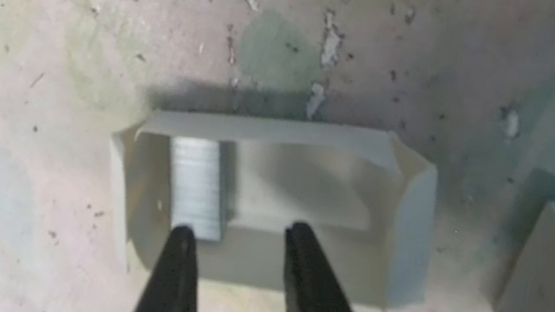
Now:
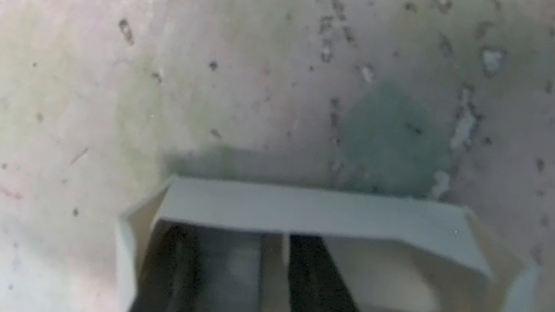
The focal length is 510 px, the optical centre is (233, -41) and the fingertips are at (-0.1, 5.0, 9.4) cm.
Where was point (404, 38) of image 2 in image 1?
out of view
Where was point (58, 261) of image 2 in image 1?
[22, 172]
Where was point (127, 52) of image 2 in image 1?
out of view
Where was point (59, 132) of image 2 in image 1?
[22, 60]
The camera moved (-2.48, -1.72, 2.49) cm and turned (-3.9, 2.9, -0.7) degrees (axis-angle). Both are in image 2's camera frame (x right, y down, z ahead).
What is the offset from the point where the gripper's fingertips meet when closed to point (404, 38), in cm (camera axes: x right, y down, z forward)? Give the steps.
Same point in image 1: out of view, so can't triangulate
Depth by eye: about 8.7 cm
Right of the camera = (x - centre x) * depth / focal length = (404 - 233) * 8.7 / 510 = 2.9 cm
Down from the camera = (y - centre y) * depth / focal length = (38 - (-41)) * 8.7 / 510 = 1.3 cm
Offset = (right, down, depth) - fingertips = (2.9, 1.3, 8.7) - (-0.1, 5.0, 9.4) = (3.0, -3.7, -0.7) cm
Would the fingertips close on that exact spot? no
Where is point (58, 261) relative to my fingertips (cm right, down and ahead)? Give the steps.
Same point in image 1: (22, 172)
Lens distortion: small
Corrected for the turn = (22, 172) rotated by (3.9, -2.9, 0.7) degrees = (-5, 134)
Parallax in y = 134 - 261 = -127 px
Pixels from centre = 134 - (-41) = 175 px
Depth = (focal length * move down - pixels from centre * move ahead) / parallax = (510 * (-1.72) - 175 * 2.49) / (-127) = (-877.2 - 435.75) / (-127) = -1312.95 / (-127) = 10.3 cm
Right of the camera: about -3.6 cm
Down from the camera: about 5.7 cm
Offset = (right, down, depth) - fingertips = (-3.6, 5.7, 10.3) - (-0.1, 5.0, 9.4) = (-3.5, 0.7, 0.9) cm
Would the fingertips close on that exact spot? maybe
